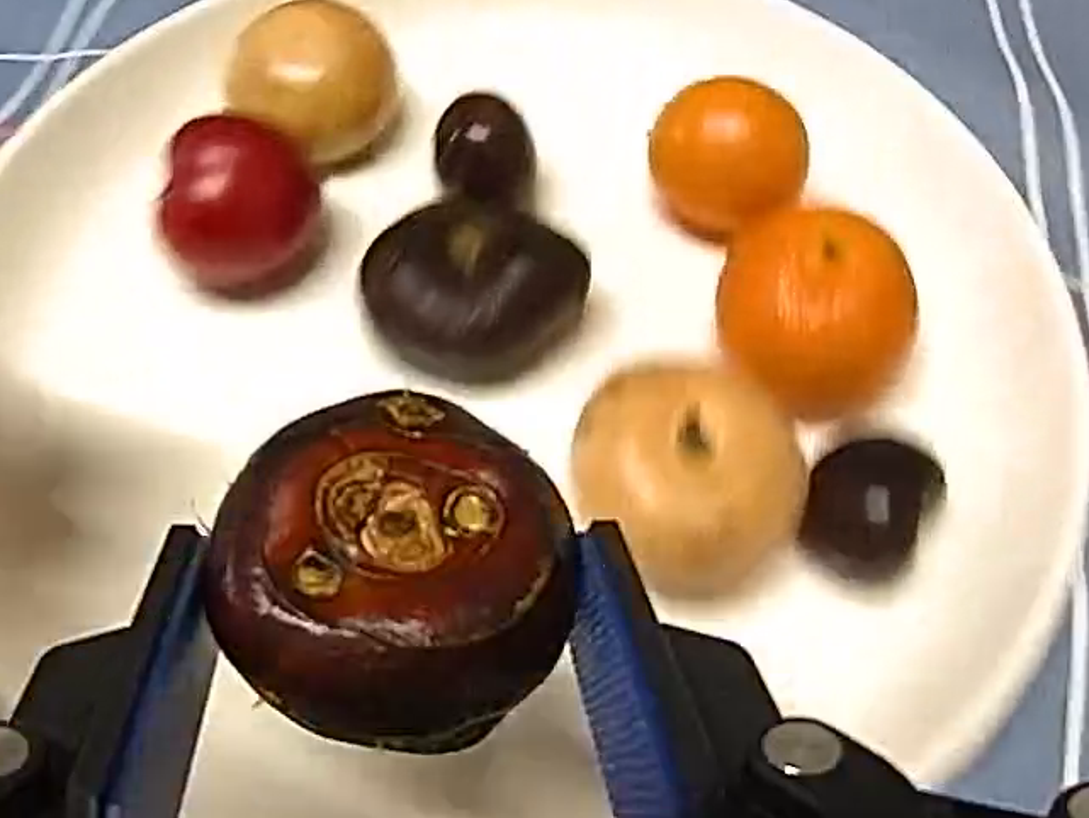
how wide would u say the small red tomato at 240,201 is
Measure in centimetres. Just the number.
3.6

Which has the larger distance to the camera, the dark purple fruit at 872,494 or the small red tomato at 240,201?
small red tomato

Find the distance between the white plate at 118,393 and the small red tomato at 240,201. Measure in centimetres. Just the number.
5.3

